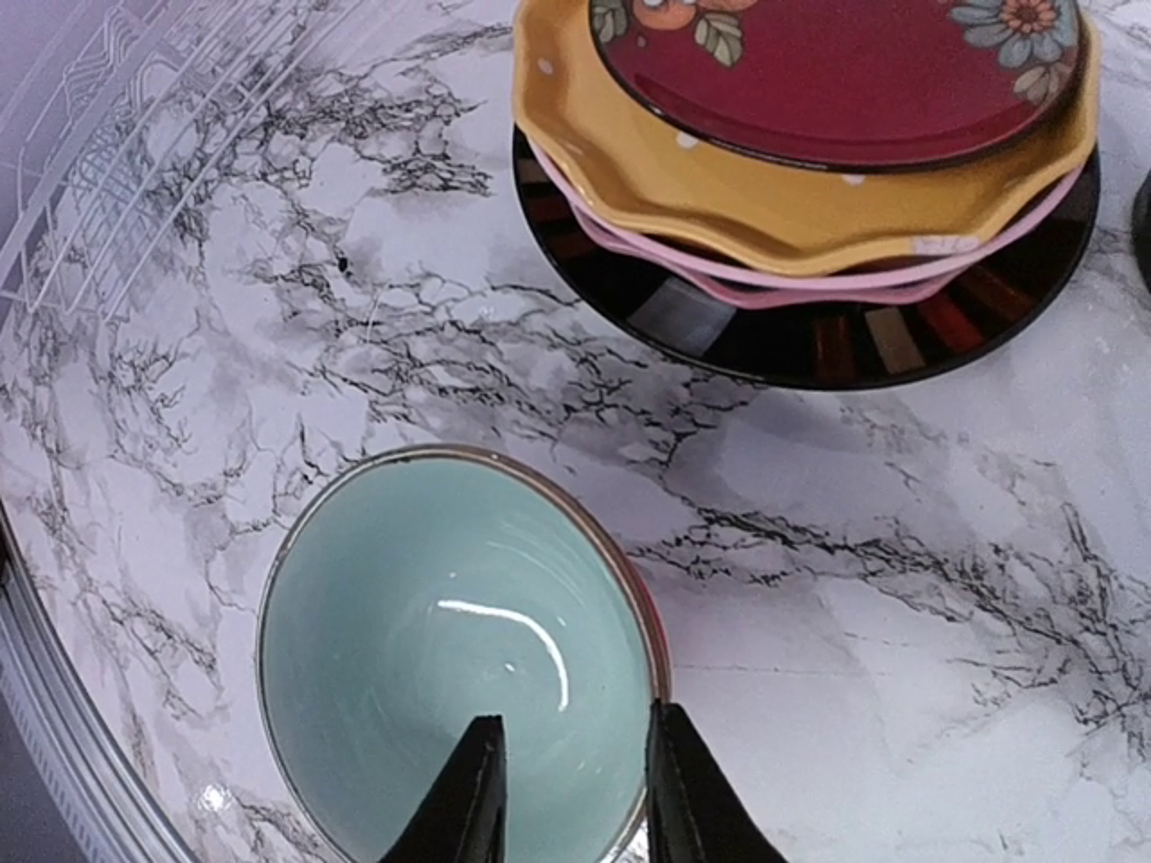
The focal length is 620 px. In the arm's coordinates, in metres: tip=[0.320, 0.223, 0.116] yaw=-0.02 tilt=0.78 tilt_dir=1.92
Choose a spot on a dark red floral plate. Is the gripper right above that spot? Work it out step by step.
Dark red floral plate: at (837, 85)
Going straight down, the gripper lands at: (678, 658)
Offset right in the picture ≈ 0.068 m
Offset up in the picture ≈ 0.154 m
Picture right, in the arm's axes = (cos(yaw), sin(yaw)) = (cos(-0.02), sin(-0.02)) = (1.000, -0.020)
Picture up, in the arm's axes = (-sin(yaw), cos(yaw)) = (0.020, 1.000)
Move = offset right × picture right + offset up × picture up = 0.068 × (1.000, -0.020) + 0.154 × (0.020, 1.000) = (0.071, 0.153) m
Target = tip + move = (0.320, 0.223) + (0.071, 0.153) = (0.391, 0.376) m
Distance to move = √(0.071² + 0.153²) = 0.169 m
Lined up (within 0.02 m)? 0.169 ≥ 0.02, so no
